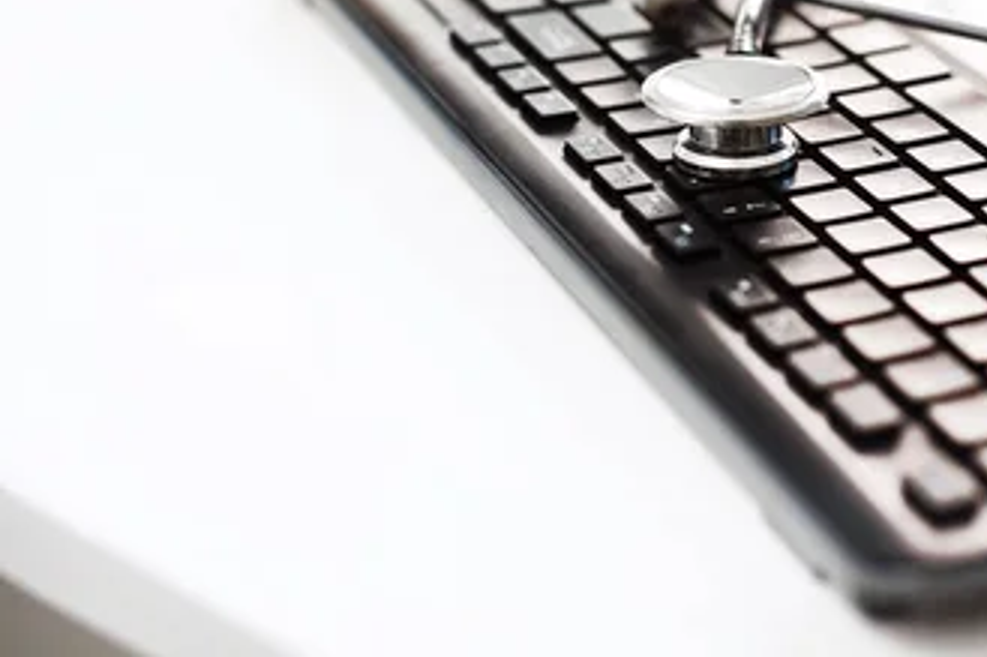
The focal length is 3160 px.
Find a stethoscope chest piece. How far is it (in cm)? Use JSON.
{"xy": [736, 112], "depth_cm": 78.1}
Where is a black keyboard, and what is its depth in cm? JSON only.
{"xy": [886, 259], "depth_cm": 74.8}
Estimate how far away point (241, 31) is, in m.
0.961
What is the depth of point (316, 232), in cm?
81.6
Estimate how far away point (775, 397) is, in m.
0.699
